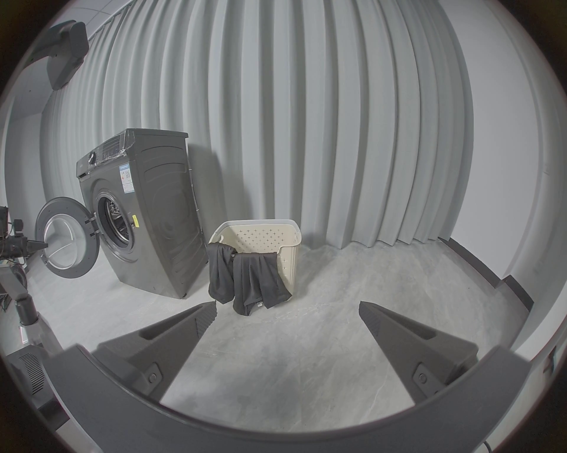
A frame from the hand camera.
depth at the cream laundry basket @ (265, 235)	81.6 cm
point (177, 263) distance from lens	68.0 cm
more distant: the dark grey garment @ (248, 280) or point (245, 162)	Point (245, 162)
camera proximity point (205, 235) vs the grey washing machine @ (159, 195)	The grey washing machine @ (159, 195)
